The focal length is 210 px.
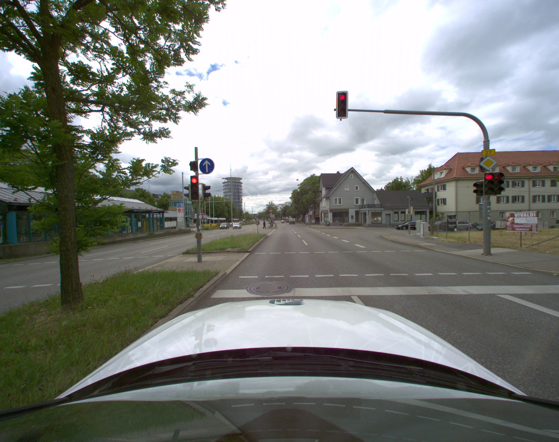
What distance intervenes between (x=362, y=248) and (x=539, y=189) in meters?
52.9

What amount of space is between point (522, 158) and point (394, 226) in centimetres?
3079

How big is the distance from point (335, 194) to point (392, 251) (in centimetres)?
3478

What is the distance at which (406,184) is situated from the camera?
1936 inches

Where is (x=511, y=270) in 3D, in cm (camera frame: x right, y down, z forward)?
(666, 148, 612)

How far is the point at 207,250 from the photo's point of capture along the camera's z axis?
32.8 feet

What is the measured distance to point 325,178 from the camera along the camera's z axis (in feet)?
157

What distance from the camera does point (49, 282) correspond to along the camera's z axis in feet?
19.3

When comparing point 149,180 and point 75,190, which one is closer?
point 75,190

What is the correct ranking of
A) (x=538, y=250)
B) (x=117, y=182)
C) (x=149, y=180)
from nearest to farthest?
(x=149, y=180) → (x=117, y=182) → (x=538, y=250)

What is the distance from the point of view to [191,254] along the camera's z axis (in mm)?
9543

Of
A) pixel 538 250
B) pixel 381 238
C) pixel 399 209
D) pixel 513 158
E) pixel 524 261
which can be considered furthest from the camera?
pixel 513 158

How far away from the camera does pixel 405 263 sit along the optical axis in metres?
7.26

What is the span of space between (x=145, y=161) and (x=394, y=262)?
25.6ft

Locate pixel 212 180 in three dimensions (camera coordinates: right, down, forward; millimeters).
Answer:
(-2668, -1450, 7822)

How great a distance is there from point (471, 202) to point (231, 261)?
49283 mm

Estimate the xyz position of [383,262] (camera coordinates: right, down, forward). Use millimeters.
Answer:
(3528, 1503, 7402)

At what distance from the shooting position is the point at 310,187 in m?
60.0

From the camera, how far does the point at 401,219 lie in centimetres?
3958

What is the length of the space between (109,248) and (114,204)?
15.4 metres

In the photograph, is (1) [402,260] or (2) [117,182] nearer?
(2) [117,182]

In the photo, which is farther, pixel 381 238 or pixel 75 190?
pixel 381 238

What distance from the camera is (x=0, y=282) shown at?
622 centimetres
